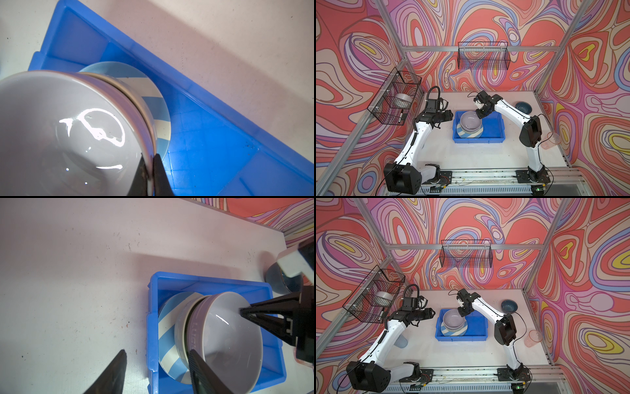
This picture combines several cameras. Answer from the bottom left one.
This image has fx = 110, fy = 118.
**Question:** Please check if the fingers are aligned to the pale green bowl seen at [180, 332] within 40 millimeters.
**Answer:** No.

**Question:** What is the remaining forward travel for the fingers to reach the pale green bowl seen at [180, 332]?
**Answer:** About 3.5 inches.

